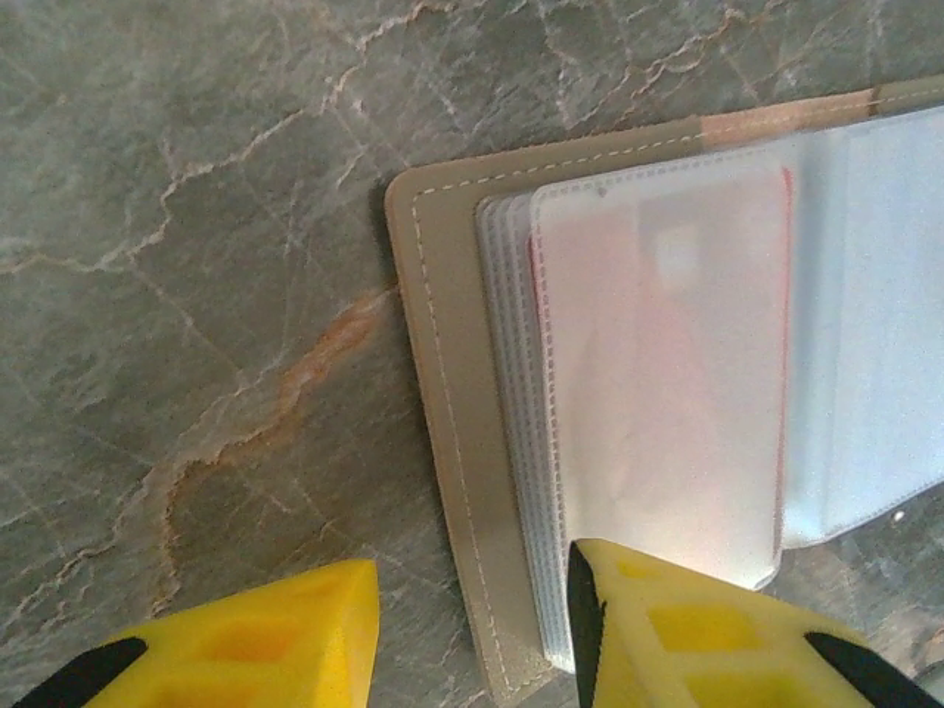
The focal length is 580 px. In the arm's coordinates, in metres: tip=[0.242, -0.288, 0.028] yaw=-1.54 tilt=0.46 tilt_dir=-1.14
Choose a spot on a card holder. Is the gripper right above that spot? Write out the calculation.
Card holder: at (443, 369)
Spot straight below the gripper: (437, 520)
Gap right in the picture ≈ 0.002 m
Gap up in the picture ≈ 0.029 m
Picture right, in the arm's axes = (cos(yaw), sin(yaw)) = (cos(-1.54), sin(-1.54)) = (0.031, -1.000)
Picture up, in the arm's axes = (-sin(yaw), cos(yaw)) = (1.000, 0.031)
Move = gap right × picture right + gap up × picture up = 0.002 × (0.031, -1.000) + 0.029 × (1.000, 0.031) = (0.029, -0.001) m
Target = tip + move = (0.242, -0.288) + (0.029, -0.001) = (0.271, -0.289) m
Length of the move = √(0.029² + (-0.001)²) = 0.029 m
Lined up (within 0.02 m)? 0.029 ≥ 0.02, so no
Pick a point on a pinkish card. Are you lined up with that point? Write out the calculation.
Pinkish card: at (664, 384)
Spot straight below the gripper: (437, 520)
Gap right in the picture ≈ 0.040 m
Gap up in the picture ≈ 0.025 m
Picture right, in the arm's axes = (cos(yaw), sin(yaw)) = (cos(-1.54), sin(-1.54)) = (0.031, -1.000)
Picture up, in the arm's axes = (-sin(yaw), cos(yaw)) = (1.000, 0.031)
Move = gap right × picture right + gap up × picture up = 0.040 × (0.031, -1.000) + 0.025 × (1.000, 0.031) = (0.026, -0.039) m
Target = tip + move = (0.242, -0.288) + (0.026, -0.039) = (0.268, -0.327) m
Length of the move = √(0.026² + (-0.039)²) = 0.047 m
Lined up (within 0.02 m)? 0.047 ≥ 0.02, so no
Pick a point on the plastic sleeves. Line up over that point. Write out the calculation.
Plastic sleeves: at (870, 295)
Spot straight below the gripper: (437, 520)
Gap right in the picture ≈ 0.091 m
Gap up in the picture ≈ 0.036 m
Picture right, in the arm's axes = (cos(yaw), sin(yaw)) = (cos(-1.54), sin(-1.54)) = (0.031, -1.000)
Picture up, in the arm's axes = (-sin(yaw), cos(yaw)) = (1.000, 0.031)
Move = gap right × picture right + gap up × picture up = 0.091 × (0.031, -1.000) + 0.036 × (1.000, 0.031) = (0.039, -0.090) m
Target = tip + move = (0.242, -0.288) + (0.039, -0.090) = (0.281, -0.378) m
Length of the move = √(0.039² + (-0.090)²) = 0.098 m
Lined up before the move (within 0.02 m)? 0.098 ≥ 0.02, so no
